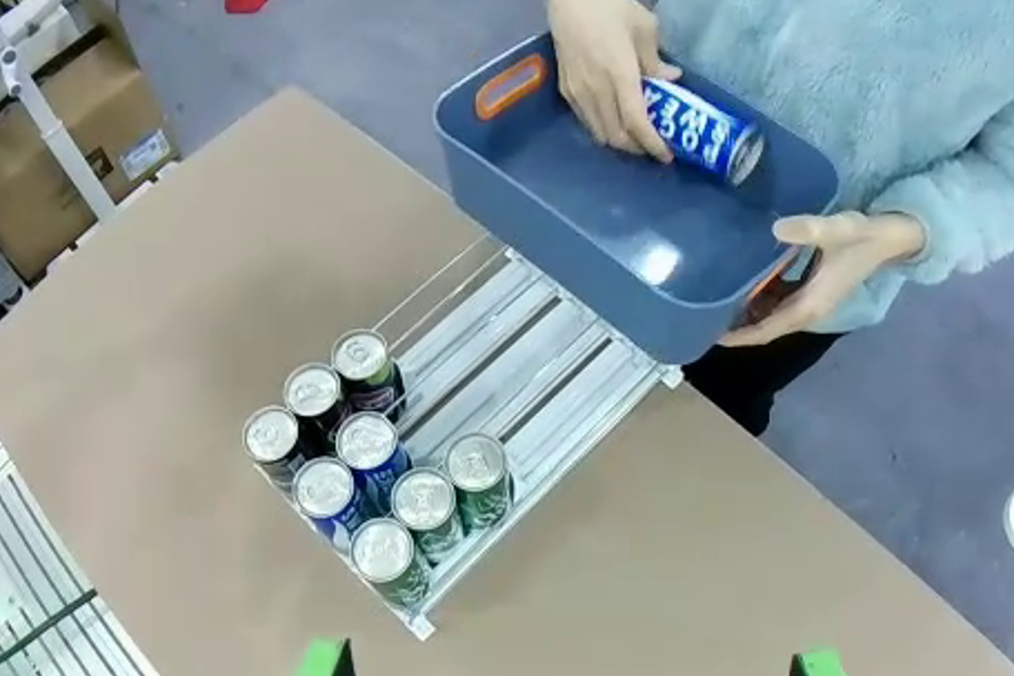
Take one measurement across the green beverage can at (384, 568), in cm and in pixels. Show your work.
True span ≈ 4.8 cm
Opposite edges: (364, 580), (417, 551)
Span in pixels = √((417 - 364)² + (580 - 551)²) = 60 px
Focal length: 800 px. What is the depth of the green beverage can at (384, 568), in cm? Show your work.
Distance = focal length × true span / span in pixels = 800 × 4.8 / 60 = 64.0 cm
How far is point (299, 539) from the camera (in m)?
0.76
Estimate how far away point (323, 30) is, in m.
2.23
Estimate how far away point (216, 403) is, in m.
0.81
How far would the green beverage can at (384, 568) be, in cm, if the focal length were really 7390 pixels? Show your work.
Distance = focal length × true span / span in pixels = 7390 × 4.8 / 60 = 591.2 cm
